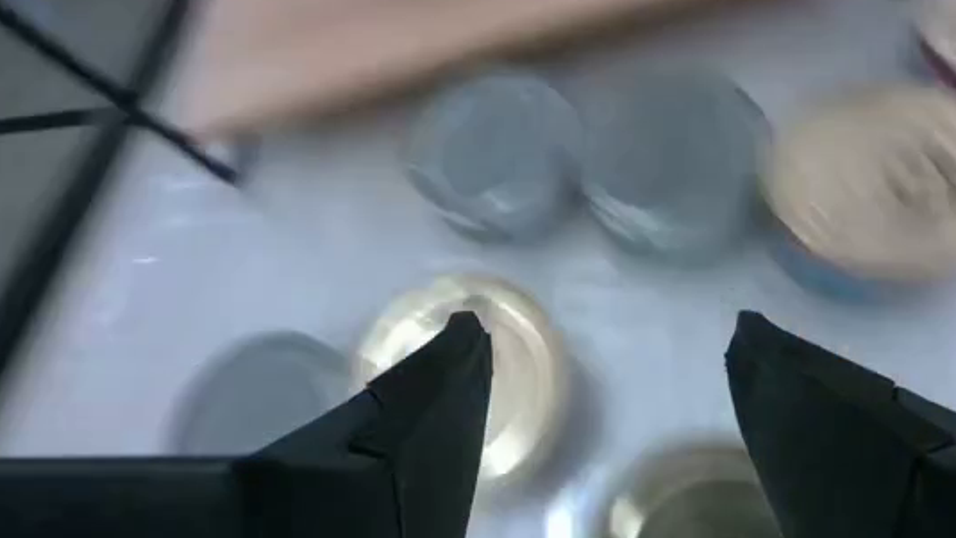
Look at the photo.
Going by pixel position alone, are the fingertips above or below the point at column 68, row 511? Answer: above
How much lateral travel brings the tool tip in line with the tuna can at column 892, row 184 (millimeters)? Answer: 115 mm to the right
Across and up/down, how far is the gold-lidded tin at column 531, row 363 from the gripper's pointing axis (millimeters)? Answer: 19 mm to the left, then 64 mm down
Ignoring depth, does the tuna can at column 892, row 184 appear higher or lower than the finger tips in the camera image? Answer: higher
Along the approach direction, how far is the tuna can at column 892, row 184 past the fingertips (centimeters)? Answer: 11.2 cm
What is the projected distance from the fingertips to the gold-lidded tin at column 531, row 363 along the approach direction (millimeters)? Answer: 95 mm
